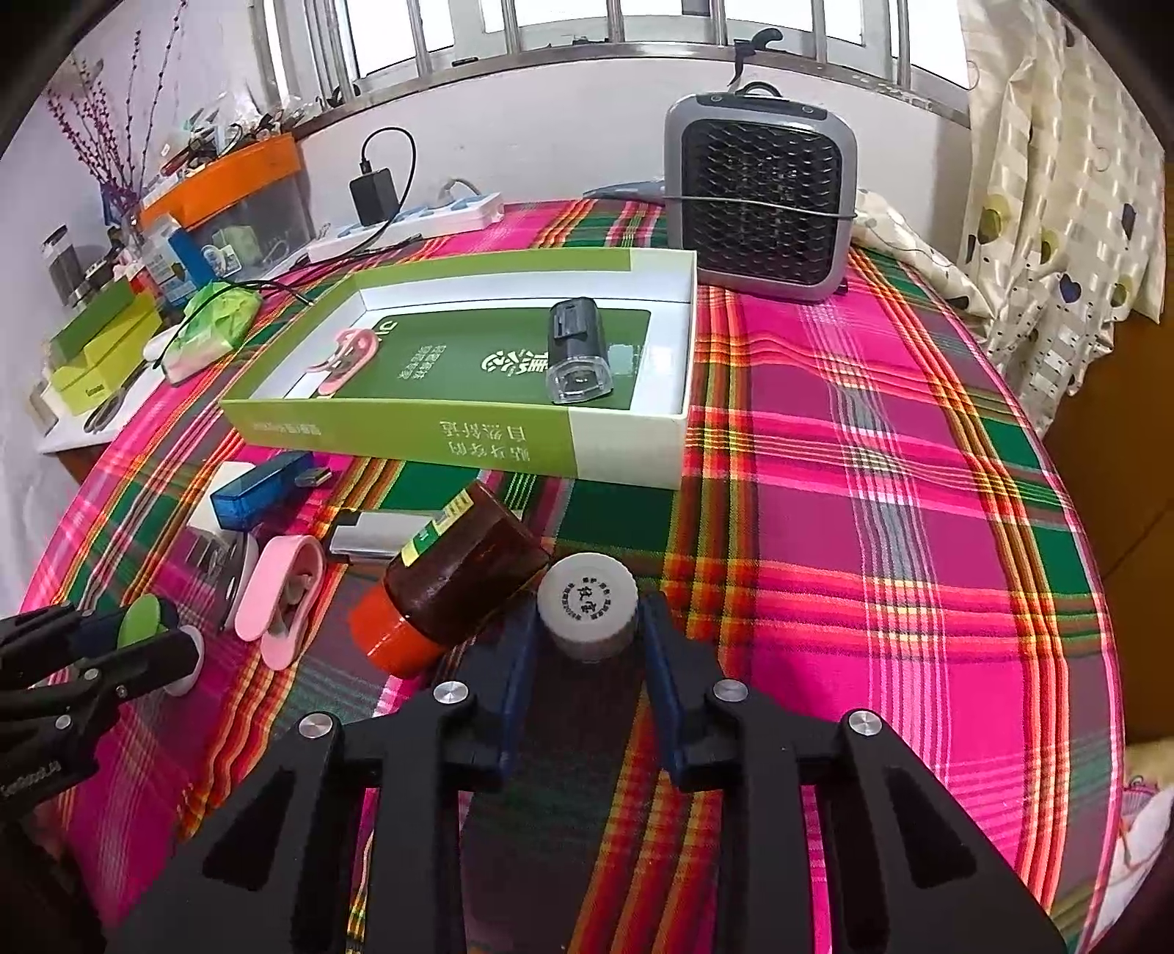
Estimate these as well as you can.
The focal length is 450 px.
The silver lighter and the small white jar: which is further from the camera?
Answer:
the silver lighter
Any idea how wide the small white jar is? In meters, please.
Answer:
0.026 m
The open green box or the grey fan heater, farther from camera?
Answer:
the grey fan heater
depth of the red cap
In meters, please.
Answer:
0.107 m
What distance separates the black cylinder from the camera? In meters, please.
Answer:
0.182 m
